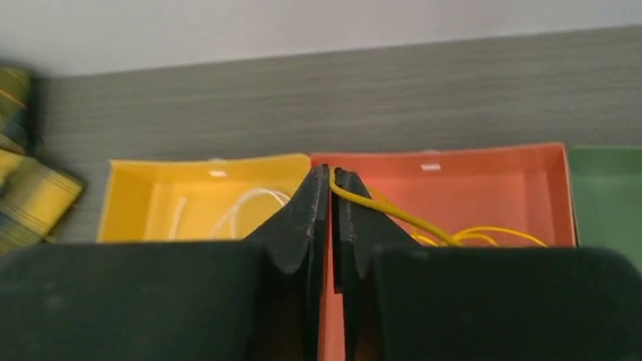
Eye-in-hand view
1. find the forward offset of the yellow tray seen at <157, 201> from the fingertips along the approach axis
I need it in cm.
13.9 cm
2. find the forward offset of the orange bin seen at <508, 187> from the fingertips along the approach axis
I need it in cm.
11.2 cm
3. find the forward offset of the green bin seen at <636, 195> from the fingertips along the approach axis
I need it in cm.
9.5 cm
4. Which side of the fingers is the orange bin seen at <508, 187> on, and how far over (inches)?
5.3 in to the right
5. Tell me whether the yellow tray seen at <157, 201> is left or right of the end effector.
left
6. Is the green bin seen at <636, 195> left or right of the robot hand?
right
